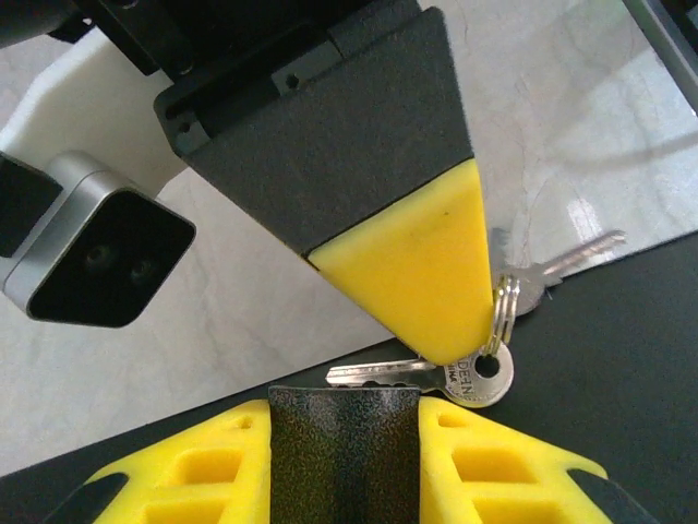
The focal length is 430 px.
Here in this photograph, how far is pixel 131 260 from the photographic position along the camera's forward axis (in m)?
0.124

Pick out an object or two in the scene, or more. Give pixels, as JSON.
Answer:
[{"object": "key ring", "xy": [504, 311]}]

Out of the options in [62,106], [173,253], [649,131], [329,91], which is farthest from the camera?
[649,131]

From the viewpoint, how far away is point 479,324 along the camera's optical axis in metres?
0.086

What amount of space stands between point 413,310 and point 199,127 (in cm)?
6.1

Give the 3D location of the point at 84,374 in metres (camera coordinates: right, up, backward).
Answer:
(-0.198, -0.085, -0.325)

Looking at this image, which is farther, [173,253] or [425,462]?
[173,253]

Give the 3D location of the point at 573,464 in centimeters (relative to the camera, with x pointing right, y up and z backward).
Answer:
(3.5, -3.1, -6.5)

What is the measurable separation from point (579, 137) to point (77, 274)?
319 mm

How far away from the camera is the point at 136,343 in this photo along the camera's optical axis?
1.063 feet

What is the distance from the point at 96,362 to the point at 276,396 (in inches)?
11.77

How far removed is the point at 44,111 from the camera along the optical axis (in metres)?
0.101

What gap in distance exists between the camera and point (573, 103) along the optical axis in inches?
12.29

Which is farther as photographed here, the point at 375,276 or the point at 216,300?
the point at 216,300

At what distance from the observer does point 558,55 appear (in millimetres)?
329

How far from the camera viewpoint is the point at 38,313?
10.8 centimetres

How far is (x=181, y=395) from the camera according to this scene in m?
0.301

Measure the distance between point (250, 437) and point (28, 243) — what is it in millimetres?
76
